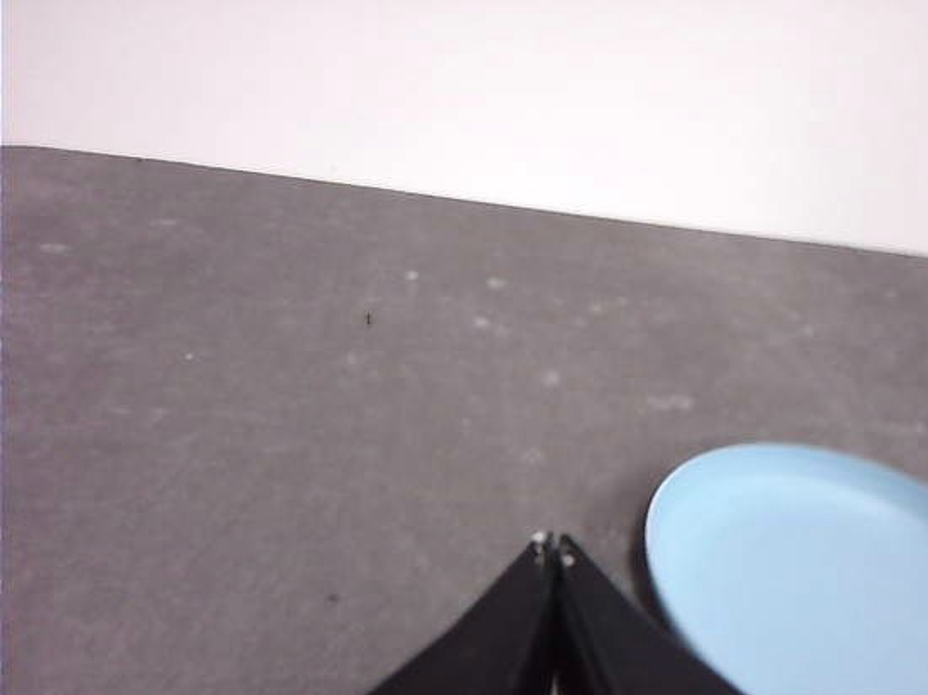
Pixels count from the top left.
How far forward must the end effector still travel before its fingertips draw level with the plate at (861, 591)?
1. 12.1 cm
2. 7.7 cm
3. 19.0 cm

3.

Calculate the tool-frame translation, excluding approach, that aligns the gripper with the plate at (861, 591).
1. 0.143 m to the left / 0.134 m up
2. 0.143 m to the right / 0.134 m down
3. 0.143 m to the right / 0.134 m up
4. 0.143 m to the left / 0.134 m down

2.

